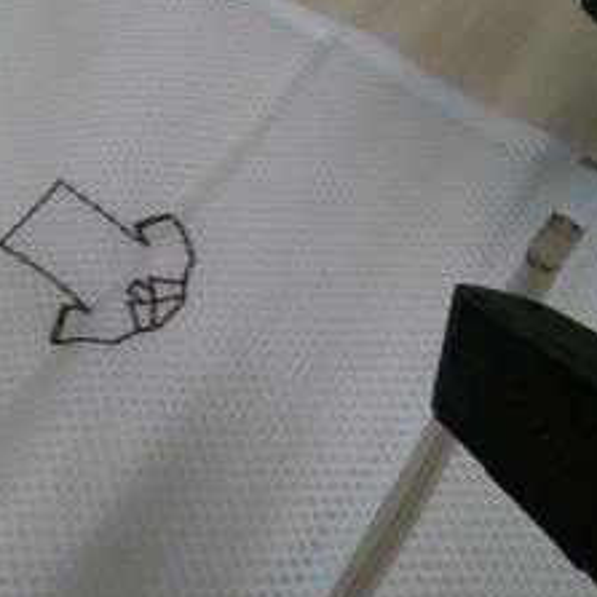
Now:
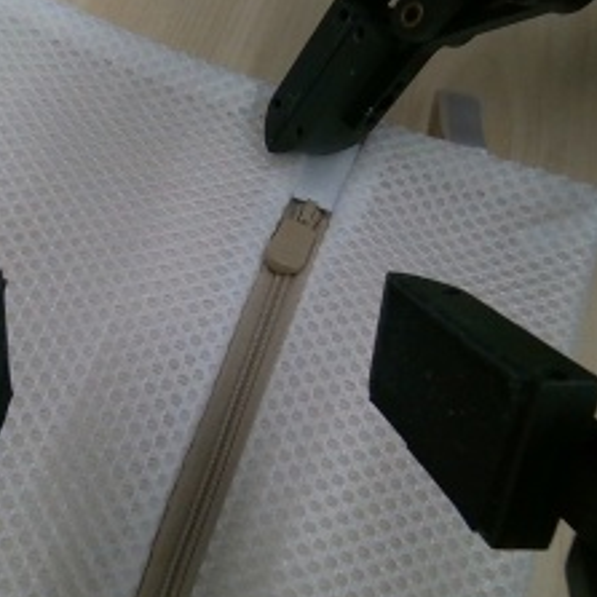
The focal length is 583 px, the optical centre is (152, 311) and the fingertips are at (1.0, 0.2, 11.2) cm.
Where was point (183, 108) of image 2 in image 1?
[468, 137]
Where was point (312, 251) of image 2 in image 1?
[565, 256]
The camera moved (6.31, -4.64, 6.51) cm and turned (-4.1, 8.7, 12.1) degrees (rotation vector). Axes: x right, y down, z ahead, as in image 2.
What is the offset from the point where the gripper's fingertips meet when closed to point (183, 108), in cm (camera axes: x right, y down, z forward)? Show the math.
Match in image 1: (468, 137)
Lens distortion: small
Corrected for the turn = (468, 137) rotated by (4.1, -8.7, -12.1) degrees = (324, 51)
Shift in x = 324 - 183 = 141 px
Pixels from centre = 324 - 152 = 172 px
Depth = (focal length · move right - pixels from centre · move ahead) / shift = (583 · 6.31 - 172 · 6.51) / 141 = (3678.73 - 1119.72) / 141 = 2559.01 / 141 = 18.1 cm
Right of the camera = (x - centre x) · depth / focal length = (183 - 152) · 18.1 / 583 = 1.0 cm
Down from the camera = (y - centre y) · depth / focal length = (108 - 311) · 18.1 / 583 = -6.3 cm
Offset = (right, down, depth) - fingertips = (1.0, -6.3, 18.1) - (1.0, 0.2, 11.2) = (0.0, -6.5, 6.9) cm
Between the fingers? no
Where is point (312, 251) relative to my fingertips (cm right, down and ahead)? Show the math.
Match in image 1: (565, 256)
Lens distortion: small
Corrected for the turn = (565, 256) rotated by (4.1, -8.7, -12.1) degrees = (426, 150)
Shift in x = 426 - 312 = 114 px
Pixels from centre = 426 - 152 = 274 px
Depth = (focal length · move right - pixels from centre · move ahead) / shift = (583 · 6.31 - 274 · 6.51) / 114 = (3678.73 - 1783.74) / 114 = 1894.99 / 114 = 16.6 cm
Right of the camera = (x - centre x) · depth / focal length = (312 - 152) · 16.6 / 583 = 4.6 cm
Down from the camera = (y - centre y) · depth / focal length = (251 - 311) · 16.6 / 583 = -1.7 cm
Offset = (right, down, depth) - fingertips = (4.6, -1.7, 16.6) - (1.0, 0.2, 11.2) = (3.6, -1.9, 5.4) cm
Between the fingers? no
